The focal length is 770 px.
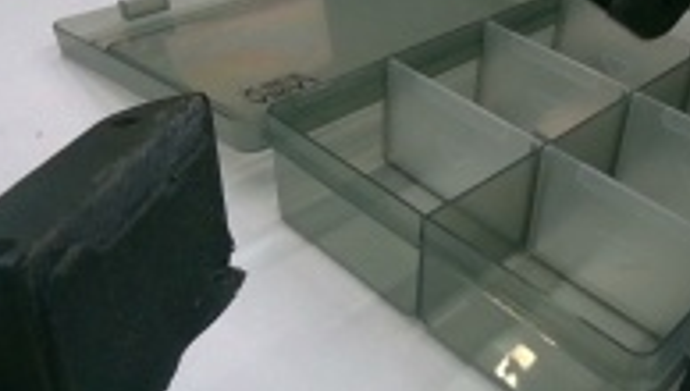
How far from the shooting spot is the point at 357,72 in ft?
0.81

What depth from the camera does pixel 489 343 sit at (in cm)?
19.6

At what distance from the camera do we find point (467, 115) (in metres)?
0.24

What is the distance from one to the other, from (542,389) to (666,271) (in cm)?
4.8

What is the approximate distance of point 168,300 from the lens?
0.09 metres

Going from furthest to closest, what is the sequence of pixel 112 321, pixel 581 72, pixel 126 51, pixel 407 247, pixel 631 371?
1. pixel 126 51
2. pixel 581 72
3. pixel 407 247
4. pixel 631 371
5. pixel 112 321

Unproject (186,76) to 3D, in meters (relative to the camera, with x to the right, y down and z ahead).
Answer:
(-0.060, -0.047, 0.319)

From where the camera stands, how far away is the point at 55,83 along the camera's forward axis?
31.9cm

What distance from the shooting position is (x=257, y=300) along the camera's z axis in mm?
229

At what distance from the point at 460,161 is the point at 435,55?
45 mm

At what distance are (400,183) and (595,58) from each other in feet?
0.33

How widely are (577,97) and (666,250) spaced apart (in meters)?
0.08

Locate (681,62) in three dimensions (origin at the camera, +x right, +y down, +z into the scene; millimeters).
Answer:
(119, -47, 257)

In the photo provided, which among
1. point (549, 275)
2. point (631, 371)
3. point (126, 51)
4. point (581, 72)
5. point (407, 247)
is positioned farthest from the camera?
point (126, 51)

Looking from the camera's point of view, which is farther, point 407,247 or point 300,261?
point 300,261

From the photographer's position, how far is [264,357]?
0.697 ft

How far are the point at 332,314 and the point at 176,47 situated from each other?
0.534 ft

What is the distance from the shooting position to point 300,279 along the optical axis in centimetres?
23.5

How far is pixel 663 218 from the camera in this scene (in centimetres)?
19.2

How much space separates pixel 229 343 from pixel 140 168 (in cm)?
13.8

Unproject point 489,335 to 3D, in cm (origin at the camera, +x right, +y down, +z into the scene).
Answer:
(3.7, 3.6, 19.5)

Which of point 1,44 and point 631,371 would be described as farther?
point 1,44

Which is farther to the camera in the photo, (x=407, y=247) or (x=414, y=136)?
(x=414, y=136)
